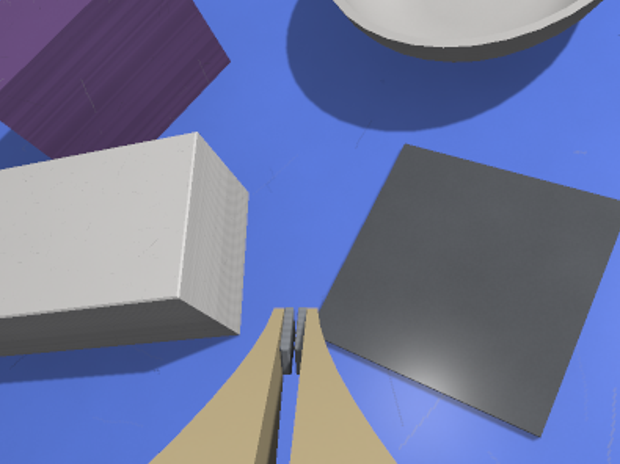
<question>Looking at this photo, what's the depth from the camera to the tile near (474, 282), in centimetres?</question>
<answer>15.5 centimetres, roughly.</answer>
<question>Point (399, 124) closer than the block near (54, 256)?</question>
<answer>No</answer>
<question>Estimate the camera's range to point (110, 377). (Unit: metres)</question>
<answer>Maybe 0.185 metres.</answer>
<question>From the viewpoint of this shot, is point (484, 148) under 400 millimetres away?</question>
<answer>Yes</answer>
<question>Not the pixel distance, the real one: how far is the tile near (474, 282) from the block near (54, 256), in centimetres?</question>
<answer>Looks like 12.6 centimetres.</answer>
